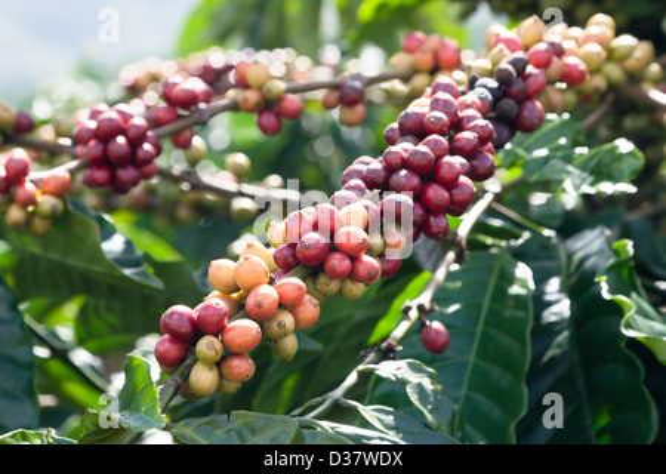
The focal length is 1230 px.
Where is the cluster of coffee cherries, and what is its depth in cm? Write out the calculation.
Pixel: (236, 322)
Opposite edges: (165, 372), (295, 276)
Span in the image = sqrt((295 - 165)**2 + (372 - 276)**2) = 162 px
True span ~ 5.9 cm
Depth = focal length * true span / span in the image = 1230 * 5.9 / 162 = 44.8 cm
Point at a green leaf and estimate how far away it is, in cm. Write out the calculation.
Pixel: (582, 348)
Opposite edges: (561, 243), (598, 442)
Span in the image = sqrt((598 - 561)**2 + (442 - 243)**2) = 202 px
True span ~ 9.5 cm
Depth = focal length * true span / span in the image = 1230 * 9.5 / 202 = 57.8 cm
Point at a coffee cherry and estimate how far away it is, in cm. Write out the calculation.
Pixel: (241, 335)
Opposite edges: (222, 342), (261, 329)
Span in the image = sqrt((261 - 222)**2 + (342 - 329)**2) = 41 px
True span ~ 1.5 cm
Depth = focal length * true span / span in the image = 1230 * 1.5 / 41 = 45.0 cm
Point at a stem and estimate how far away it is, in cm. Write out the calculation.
Pixel: (407, 310)
Opposite edges: (315, 416), (496, 194)
Span in the image = sqrt((496 - 315)**2 + (416 - 194)**2) = 286 px
True span ~ 11.5 cm
Depth = focal length * true span / span in the image = 1230 * 11.5 / 286 = 49.5 cm
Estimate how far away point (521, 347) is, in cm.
55.2
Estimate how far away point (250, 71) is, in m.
0.63
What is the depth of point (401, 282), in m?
0.62
